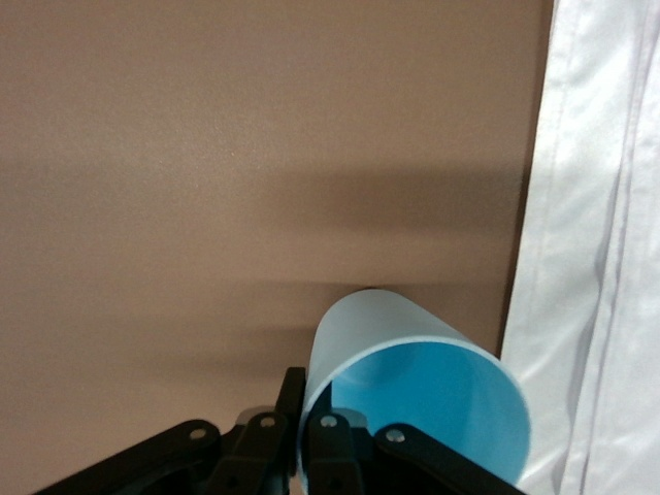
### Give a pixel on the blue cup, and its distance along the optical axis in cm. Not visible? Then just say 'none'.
(411, 381), 20 cm

